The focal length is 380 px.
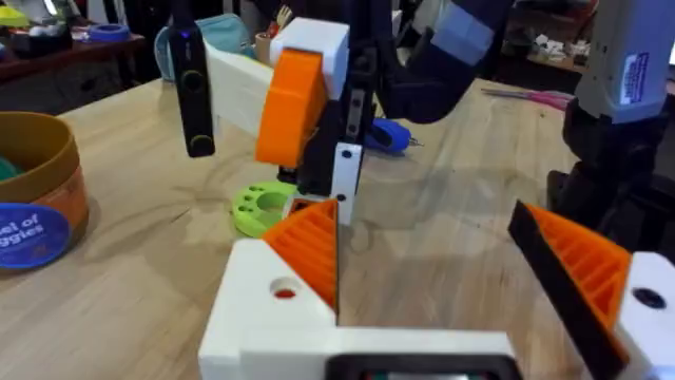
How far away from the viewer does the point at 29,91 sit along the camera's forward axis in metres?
2.314

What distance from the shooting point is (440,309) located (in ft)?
1.145

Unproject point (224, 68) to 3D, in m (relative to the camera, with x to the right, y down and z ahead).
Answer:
(-0.088, -0.100, 0.306)

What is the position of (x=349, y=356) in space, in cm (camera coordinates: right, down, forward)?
(0.4, 4.0, 9.6)

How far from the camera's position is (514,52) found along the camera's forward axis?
79.68 inches

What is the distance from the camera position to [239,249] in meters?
0.150

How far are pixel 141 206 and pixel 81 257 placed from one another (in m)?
0.084

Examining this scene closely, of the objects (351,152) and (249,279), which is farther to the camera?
(351,152)

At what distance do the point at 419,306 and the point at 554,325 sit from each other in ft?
0.399

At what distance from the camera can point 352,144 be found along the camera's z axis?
0.278 m

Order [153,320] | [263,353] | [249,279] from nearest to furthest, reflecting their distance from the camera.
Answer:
1. [263,353]
2. [249,279]
3. [153,320]

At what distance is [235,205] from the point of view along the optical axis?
41.2 cm

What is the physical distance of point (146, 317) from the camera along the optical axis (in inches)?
12.40

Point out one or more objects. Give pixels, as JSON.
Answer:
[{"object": "lime-green ring-shaped toy vegetable", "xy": [264, 206]}]

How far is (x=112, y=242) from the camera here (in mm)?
380

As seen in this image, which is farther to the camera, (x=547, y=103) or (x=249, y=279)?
(x=547, y=103)

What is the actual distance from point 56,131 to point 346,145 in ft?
0.969

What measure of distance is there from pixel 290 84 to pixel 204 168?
361 mm
